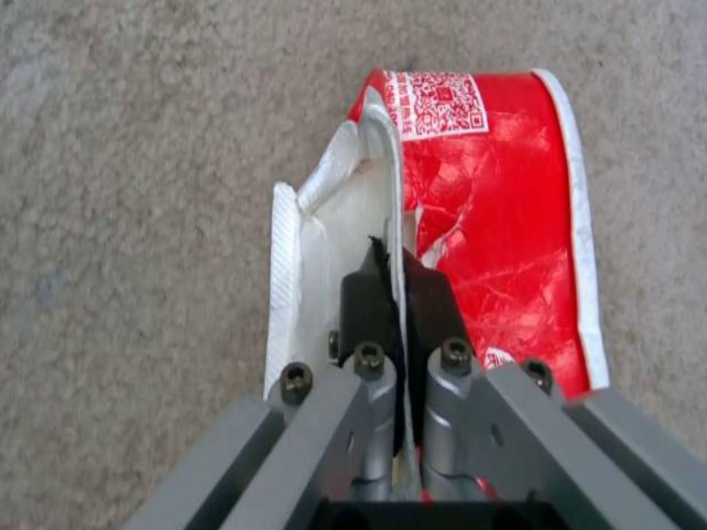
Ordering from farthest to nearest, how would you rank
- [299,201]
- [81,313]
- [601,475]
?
[299,201]
[81,313]
[601,475]

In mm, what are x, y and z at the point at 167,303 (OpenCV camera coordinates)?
(-57, 9, 110)

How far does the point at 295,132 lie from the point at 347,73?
3.0 centimetres

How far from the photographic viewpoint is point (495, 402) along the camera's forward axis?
0.249 ft

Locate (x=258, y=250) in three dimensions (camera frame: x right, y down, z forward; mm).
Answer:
(-32, -4, 121)

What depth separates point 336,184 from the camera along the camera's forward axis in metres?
0.13

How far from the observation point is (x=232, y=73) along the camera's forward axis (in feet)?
0.42

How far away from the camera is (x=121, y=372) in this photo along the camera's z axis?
10.4cm

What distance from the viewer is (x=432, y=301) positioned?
10.7cm

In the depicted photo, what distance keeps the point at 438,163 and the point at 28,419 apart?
139 millimetres

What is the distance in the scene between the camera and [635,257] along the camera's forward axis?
17.1cm

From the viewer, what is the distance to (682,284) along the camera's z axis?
0.581 ft

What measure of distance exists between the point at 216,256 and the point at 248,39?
6.3 centimetres

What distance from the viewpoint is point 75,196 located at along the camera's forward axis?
0.11 m

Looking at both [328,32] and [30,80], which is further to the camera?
[328,32]

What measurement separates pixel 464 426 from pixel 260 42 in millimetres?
120

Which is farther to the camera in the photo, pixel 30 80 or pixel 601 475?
pixel 30 80

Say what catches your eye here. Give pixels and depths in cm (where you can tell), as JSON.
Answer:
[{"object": "floor", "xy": [144, 184], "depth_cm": 11.4}, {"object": "packet", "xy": [503, 214]}]
